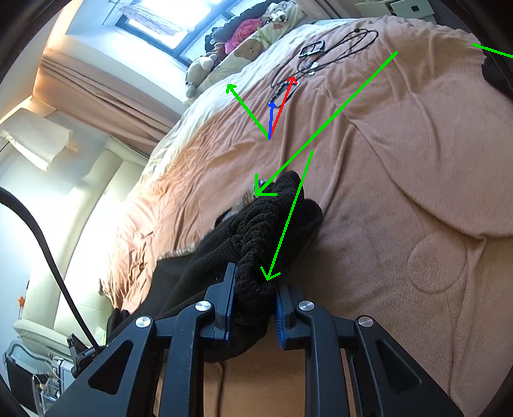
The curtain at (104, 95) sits 109.4 centimetres from the camera.
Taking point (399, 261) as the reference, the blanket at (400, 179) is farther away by 2.7 centimetres.
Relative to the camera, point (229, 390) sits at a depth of 16.7 centimetres.
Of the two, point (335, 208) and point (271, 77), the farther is point (271, 77).
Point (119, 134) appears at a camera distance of 132.3 centimetres.
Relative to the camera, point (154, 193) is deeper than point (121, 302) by 31.1 centimetres.
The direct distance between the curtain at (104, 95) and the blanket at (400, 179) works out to 184.9 centimetres.
